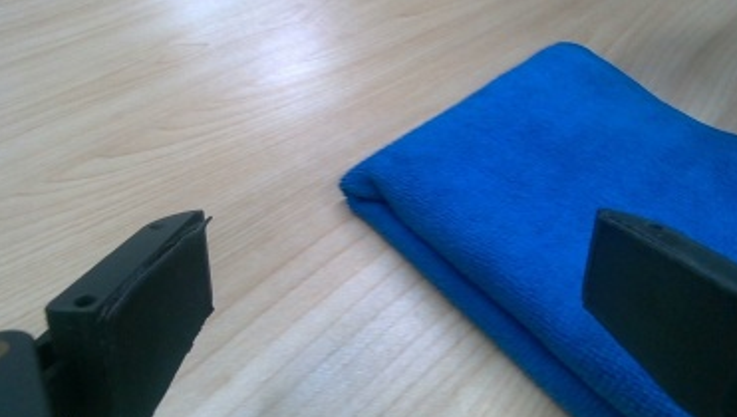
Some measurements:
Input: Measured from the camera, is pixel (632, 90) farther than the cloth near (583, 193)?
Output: yes
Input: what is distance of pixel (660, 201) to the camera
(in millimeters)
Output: approx. 174 mm
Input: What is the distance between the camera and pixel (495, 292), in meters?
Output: approx. 0.145 m
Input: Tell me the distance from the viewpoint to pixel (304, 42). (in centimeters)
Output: approx. 26.0 cm
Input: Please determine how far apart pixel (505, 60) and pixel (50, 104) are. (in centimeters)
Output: approx. 25.4 cm
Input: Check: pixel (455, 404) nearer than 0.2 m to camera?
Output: yes
